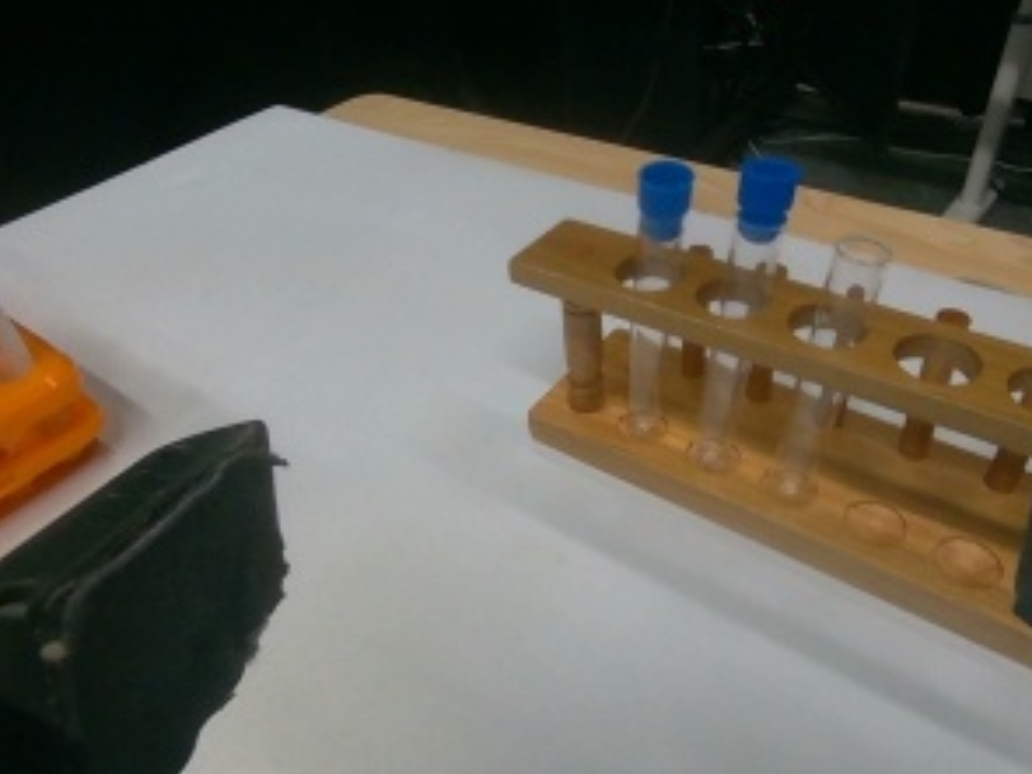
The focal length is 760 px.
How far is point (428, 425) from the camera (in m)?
0.326
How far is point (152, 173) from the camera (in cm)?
54.5
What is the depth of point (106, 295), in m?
0.424
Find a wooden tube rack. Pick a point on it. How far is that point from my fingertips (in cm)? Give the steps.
Where the fingertips would meet: pixel (629, 466), depth ≈ 11.2 cm
Wooden tube rack: pixel (911, 520), depth ≈ 25.2 cm
Forward = object depth - fingertip depth = 25.2 - 11.2 = 14.0 cm
Right of the fingertips ≈ 10.6 cm
Down from the fingertips ≈ 2.8 cm
Straight-line distance = √(forward² + right² + down²) = √(14.0² + 10.6² + 2.8²) = 17.8 cm
